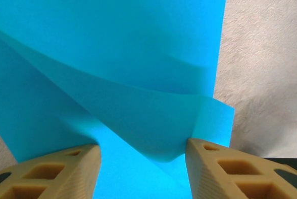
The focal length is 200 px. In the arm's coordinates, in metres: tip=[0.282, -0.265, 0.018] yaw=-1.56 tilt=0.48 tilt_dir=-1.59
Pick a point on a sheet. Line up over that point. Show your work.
Sheet: at (113, 57)
Spot straight below the gripper: (137, 145)
Gap right in the picture ≈ -0.009 m
Gap up in the picture ≈ 0.046 m
Picture right, in the arm's axes = (cos(yaw), sin(yaw)) = (cos(-1.56), sin(-1.56)) = (0.011, -1.000)
Picture up, in the arm's axes = (-sin(yaw), cos(yaw)) = (1.000, 0.011)
Move = gap right × picture right + gap up × picture up = -0.009 × (0.011, -1.000) + 0.046 × (1.000, 0.011) = (0.046, 0.010) m
Target = tip + move = (0.282, -0.265) + (0.046, 0.010) = (0.328, -0.255) m
Distance to move = √(0.046² + 0.010²) = 0.047 m
Lined up already (within 0.02 m)? 0.047 ≥ 0.02, so no
